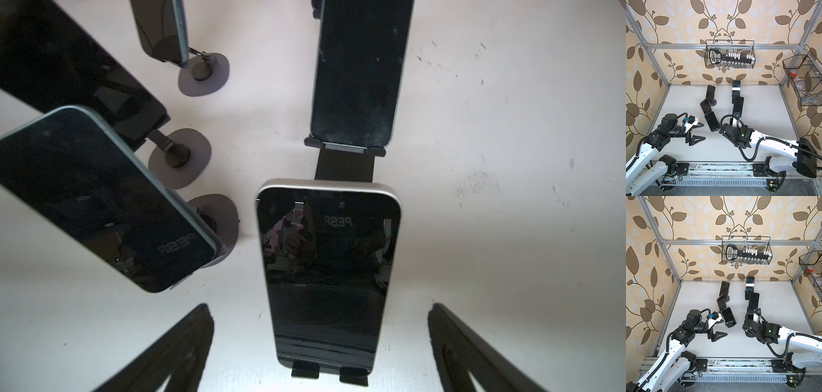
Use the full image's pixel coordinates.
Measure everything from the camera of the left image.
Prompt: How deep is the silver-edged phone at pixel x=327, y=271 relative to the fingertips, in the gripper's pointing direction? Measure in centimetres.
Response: 2.7

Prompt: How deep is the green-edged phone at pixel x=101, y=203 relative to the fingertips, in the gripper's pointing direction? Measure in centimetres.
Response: 8.2

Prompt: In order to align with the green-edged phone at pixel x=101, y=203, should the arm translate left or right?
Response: left

